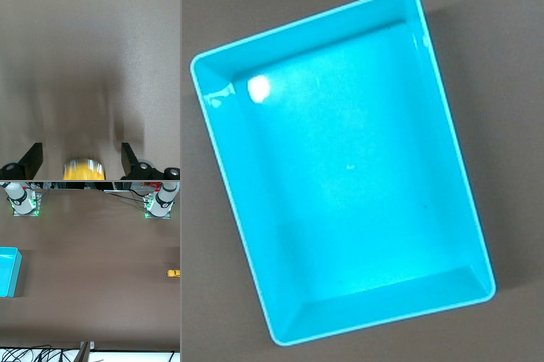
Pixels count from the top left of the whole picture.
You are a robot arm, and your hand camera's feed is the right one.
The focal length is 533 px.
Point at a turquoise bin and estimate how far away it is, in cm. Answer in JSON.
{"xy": [345, 180], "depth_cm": 62.5}
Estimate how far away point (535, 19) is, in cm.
58.0
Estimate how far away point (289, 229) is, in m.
0.643
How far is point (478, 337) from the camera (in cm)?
63.1
